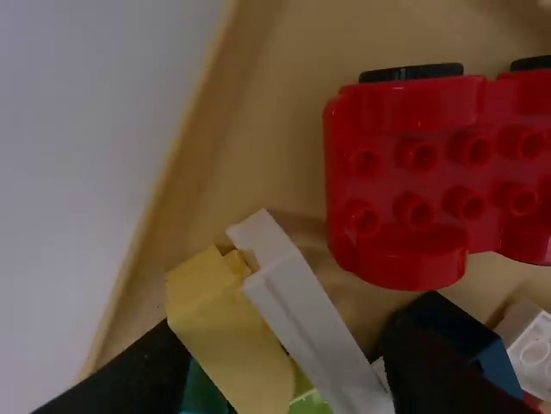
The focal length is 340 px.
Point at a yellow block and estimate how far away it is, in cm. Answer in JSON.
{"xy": [213, 318], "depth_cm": 8.5}
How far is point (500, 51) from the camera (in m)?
0.107
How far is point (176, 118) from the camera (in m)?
0.101
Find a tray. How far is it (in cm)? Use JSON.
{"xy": [247, 154], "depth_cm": 10.6}
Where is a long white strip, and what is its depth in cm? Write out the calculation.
Pixel: (286, 291)
Opposite edges: (280, 339), (332, 306)
Size in the image = √((332 - 280)² + (339 - 306)²) = 62 px
Actual size ≈ 1.5 cm
Depth = focal length × actual size / size in the image = 340 × 1.5 / 62 = 8.2 cm
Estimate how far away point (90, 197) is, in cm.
10.5
